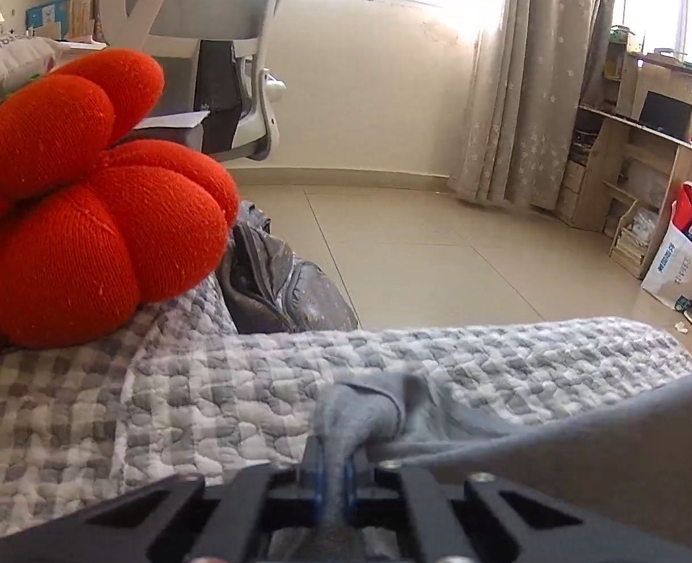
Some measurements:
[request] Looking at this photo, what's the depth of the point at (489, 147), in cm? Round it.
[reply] 206 cm
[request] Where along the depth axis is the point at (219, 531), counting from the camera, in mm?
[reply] 63 mm
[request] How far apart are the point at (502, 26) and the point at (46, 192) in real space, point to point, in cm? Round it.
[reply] 212 cm
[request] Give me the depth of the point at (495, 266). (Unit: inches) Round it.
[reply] 62 in
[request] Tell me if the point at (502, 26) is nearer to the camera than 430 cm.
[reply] yep
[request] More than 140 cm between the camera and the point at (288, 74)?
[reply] yep
